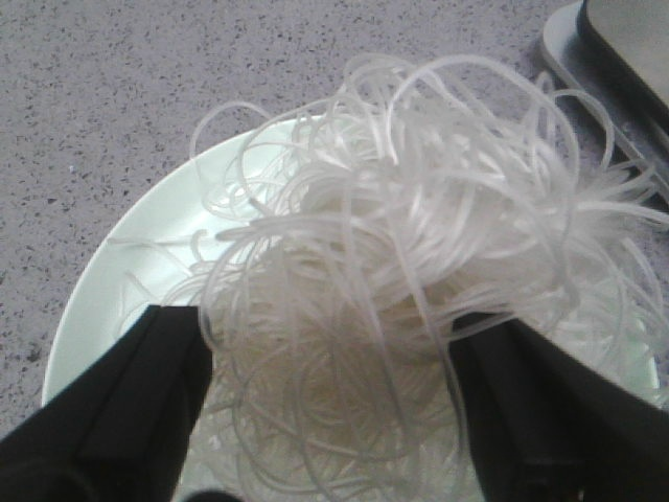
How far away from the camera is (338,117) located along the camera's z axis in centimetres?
13.6

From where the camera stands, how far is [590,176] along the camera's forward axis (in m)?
0.192

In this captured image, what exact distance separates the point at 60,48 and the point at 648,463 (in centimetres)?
28.5

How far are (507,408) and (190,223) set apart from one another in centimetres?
14.1

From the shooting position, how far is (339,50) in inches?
9.44

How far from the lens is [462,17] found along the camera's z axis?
243 mm

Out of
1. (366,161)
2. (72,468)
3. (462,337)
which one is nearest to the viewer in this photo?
(72,468)

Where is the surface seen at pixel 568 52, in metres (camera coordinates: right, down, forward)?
(0.092, -0.069, 0.204)

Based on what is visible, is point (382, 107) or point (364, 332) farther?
point (382, 107)

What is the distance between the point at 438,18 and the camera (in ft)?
0.802

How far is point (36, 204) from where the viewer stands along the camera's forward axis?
0.213 m

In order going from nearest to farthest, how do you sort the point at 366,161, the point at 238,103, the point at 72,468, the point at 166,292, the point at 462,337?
the point at 72,468, the point at 462,337, the point at 366,161, the point at 166,292, the point at 238,103

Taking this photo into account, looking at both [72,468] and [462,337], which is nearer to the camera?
[72,468]

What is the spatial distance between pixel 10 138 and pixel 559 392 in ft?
0.798

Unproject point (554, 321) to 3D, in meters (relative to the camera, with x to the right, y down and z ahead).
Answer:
(0.051, 0.022, 0.119)

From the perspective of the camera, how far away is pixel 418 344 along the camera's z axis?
0.350 ft

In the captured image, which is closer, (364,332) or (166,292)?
(364,332)

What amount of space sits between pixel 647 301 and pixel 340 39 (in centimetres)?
16.8

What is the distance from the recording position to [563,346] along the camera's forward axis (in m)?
0.133

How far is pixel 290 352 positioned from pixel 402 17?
19.0 centimetres

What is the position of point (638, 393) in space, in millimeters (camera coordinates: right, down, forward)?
(84, 46, 143)

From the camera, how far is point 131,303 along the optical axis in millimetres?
178
